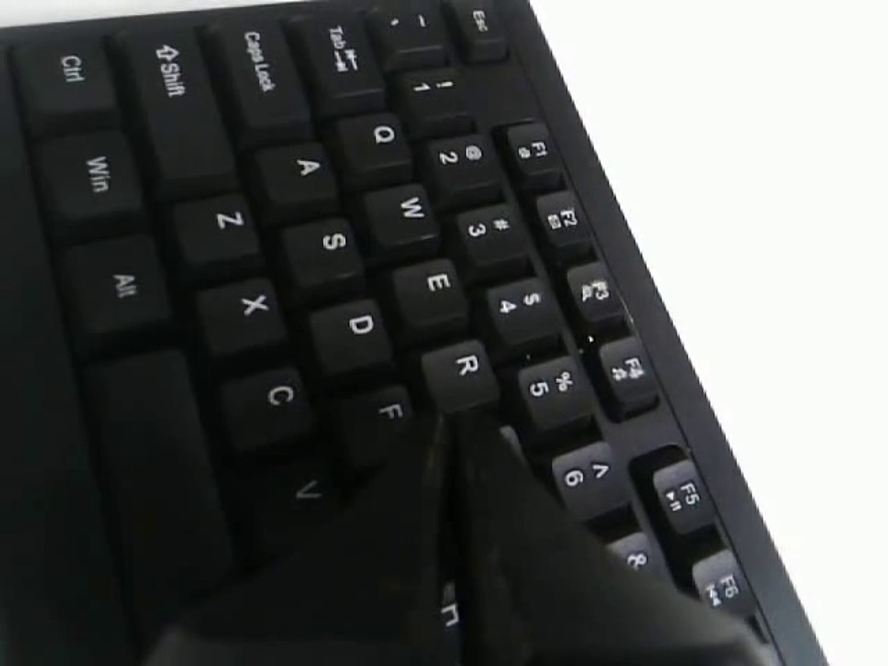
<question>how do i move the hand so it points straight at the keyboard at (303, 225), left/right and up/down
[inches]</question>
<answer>1.2 inches to the left, 1.5 inches up</answer>
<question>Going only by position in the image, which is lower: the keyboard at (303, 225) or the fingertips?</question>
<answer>the fingertips</answer>
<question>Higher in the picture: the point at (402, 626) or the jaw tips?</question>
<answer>the jaw tips</answer>
